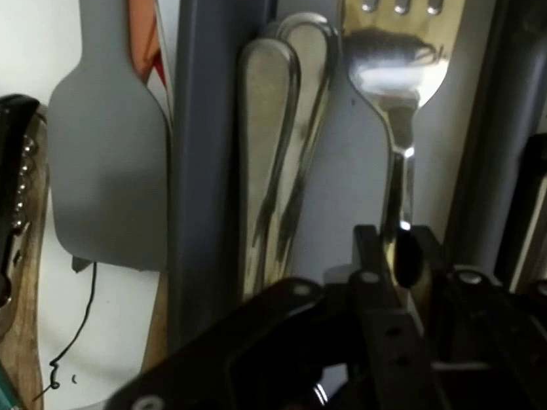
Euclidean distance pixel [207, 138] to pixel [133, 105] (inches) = 1.9
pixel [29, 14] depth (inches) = 8.6
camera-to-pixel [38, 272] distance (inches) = 9.8
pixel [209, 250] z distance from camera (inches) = 7.6
